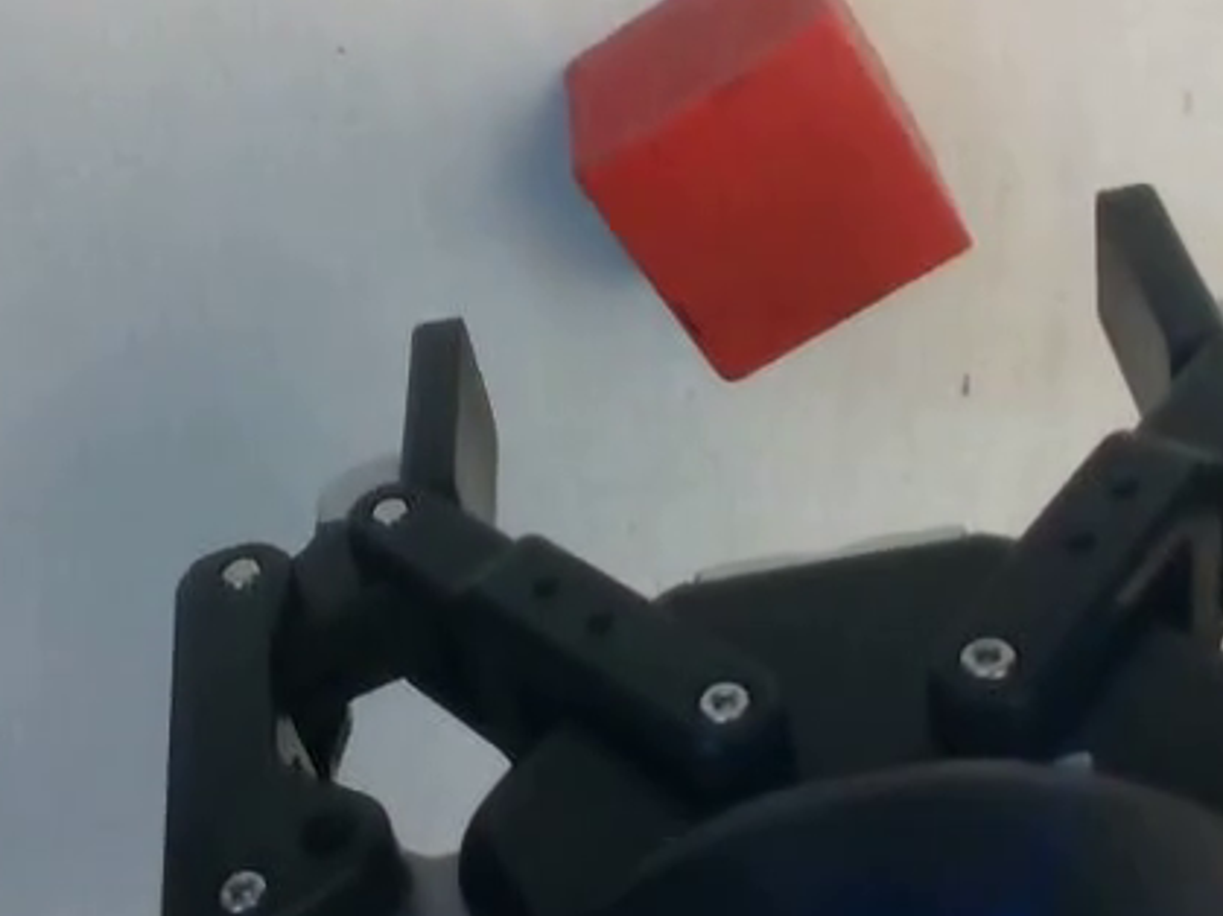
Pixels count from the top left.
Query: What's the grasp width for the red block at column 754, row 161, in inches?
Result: Approximately 1.9 inches.
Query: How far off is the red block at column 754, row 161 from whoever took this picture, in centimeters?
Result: Close to 28.4 centimeters.
